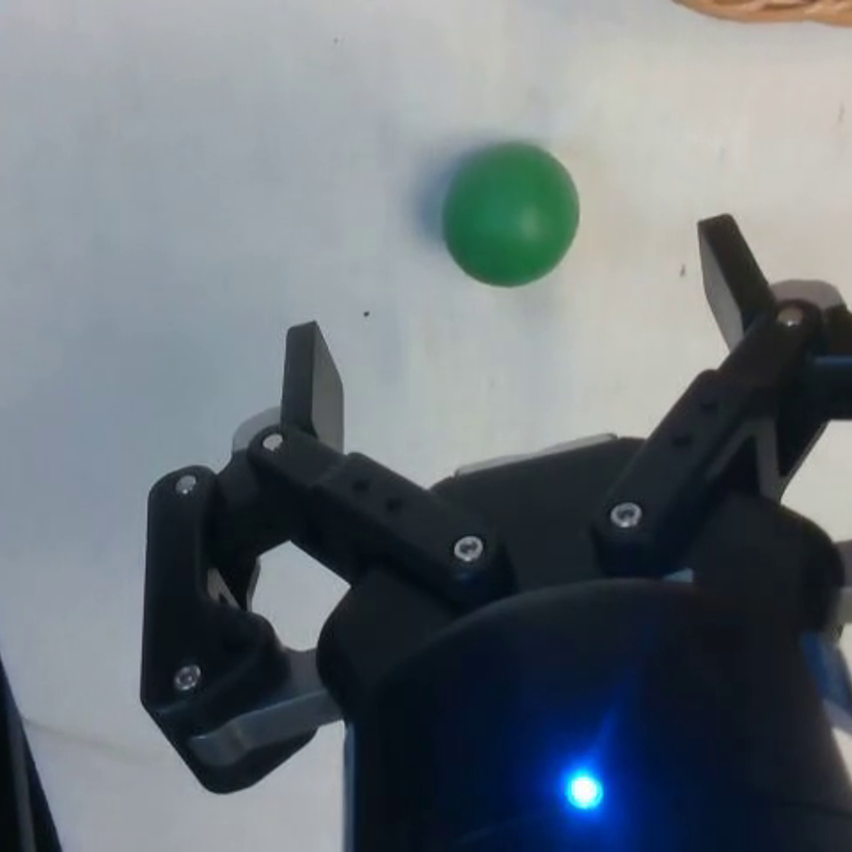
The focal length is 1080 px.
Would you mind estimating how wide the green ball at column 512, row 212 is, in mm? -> The true width of the green ball at column 512, row 212 is 42 millimetres.
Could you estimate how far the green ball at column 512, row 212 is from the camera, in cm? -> The estimated depth of the green ball at column 512, row 212 from the camera is 32.3 centimetres.
